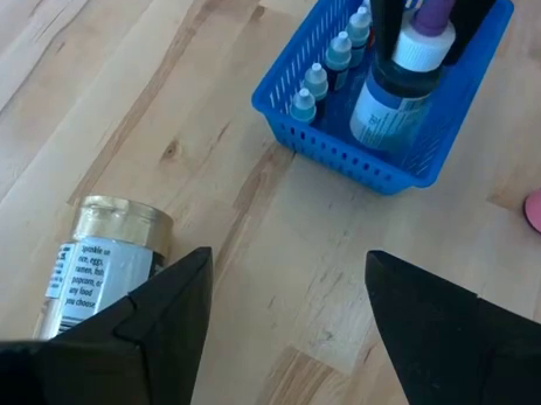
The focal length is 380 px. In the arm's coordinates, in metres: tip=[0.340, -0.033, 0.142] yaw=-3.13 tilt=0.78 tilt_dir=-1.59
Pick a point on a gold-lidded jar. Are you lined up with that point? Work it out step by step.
Gold-lidded jar: pixel (106, 271)
Where the gripper would land if lowered straight down: (267, 321)
Gap right in the image ≈ -0.083 m
Gap up in the image ≈ 0.018 m
Image right, in the arm's axes = (cos(yaw), sin(yaw)) = (cos(-3.13), sin(-3.13)) = (-1.000, -0.012)
Image up, in the arm's axes = (-sin(yaw), cos(yaw)) = (0.012, -1.000)
Move = gap right * image right + gap up * image up = -0.083 * (-1.000, -0.012) + 0.018 * (0.012, -1.000) = (0.083, -0.017) m
Target = tip + move = (0.340, -0.033) + (0.083, -0.017) = (0.423, -0.050) m
Length of the move = sqrt(0.083^2 + (-0.017)^2) = 0.085 m
Lined up (within 0.02 m)? 0.085 >= 0.02, so no
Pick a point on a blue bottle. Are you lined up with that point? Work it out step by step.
Blue bottle: pixel (382, 102)
Where the gripper would land if lowered straight down: (267, 321)
Gap right in the image ≈ 0.058 m
Gap up in the image ≈ 0.099 m
Image right, in the arm's axes = (cos(yaw), sin(yaw)) = (cos(-3.13), sin(-3.13)) = (-1.000, -0.012)
Image up, in the arm's axes = (-sin(yaw), cos(yaw)) = (0.012, -1.000)
Move = gap right * image right + gap up * image up = 0.058 * (-1.000, -0.012) + 0.099 * (0.012, -1.000) = (-0.057, -0.100) m
Target = tip + move = (0.340, -0.033) + (-0.057, -0.100) = (0.283, -0.133) m
Length of the move = sqrt((-0.057)^2 + (-0.100)^2) = 0.115 m
Lined up (within 0.02 m)? 0.115 >= 0.02, so no
